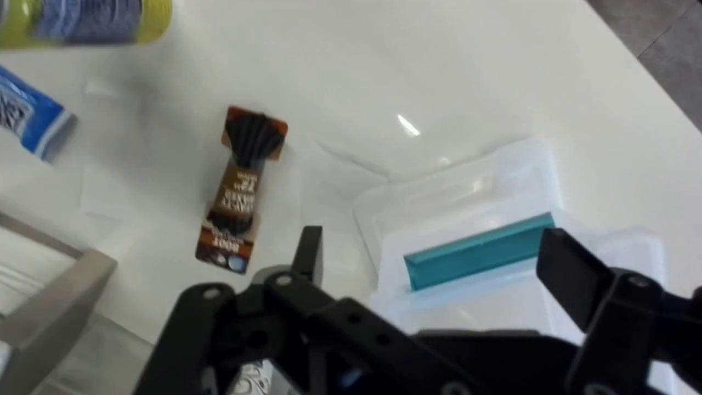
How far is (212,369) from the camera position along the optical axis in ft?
0.276

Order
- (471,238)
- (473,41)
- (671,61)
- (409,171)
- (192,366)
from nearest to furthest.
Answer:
(192,366), (471,238), (473,41), (409,171), (671,61)

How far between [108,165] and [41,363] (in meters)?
0.164

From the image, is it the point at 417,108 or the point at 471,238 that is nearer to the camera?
the point at 471,238

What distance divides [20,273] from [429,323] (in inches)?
13.60

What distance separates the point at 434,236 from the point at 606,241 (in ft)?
0.482

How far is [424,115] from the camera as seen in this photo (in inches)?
12.22

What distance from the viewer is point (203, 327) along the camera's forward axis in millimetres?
94

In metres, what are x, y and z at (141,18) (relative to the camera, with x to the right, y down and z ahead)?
(-0.131, -0.112, 0.250)

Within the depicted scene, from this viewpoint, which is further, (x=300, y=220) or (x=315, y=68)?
(x=300, y=220)

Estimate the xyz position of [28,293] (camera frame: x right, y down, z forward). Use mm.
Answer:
(-246, 72, 305)

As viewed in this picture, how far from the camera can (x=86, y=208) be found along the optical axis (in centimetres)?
34.5

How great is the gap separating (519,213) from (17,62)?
407mm

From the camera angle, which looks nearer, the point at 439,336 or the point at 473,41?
the point at 439,336

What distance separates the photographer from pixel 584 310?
129 mm

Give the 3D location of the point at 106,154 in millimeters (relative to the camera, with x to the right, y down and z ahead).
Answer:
(-200, -36, 326)

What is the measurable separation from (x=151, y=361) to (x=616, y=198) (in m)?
0.360

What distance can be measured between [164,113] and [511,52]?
0.266m

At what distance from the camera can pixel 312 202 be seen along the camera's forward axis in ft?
1.114

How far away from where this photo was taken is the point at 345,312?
93mm

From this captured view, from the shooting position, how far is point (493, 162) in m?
0.323

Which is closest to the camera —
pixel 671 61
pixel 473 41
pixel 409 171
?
pixel 473 41

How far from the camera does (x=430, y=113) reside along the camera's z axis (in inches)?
12.18
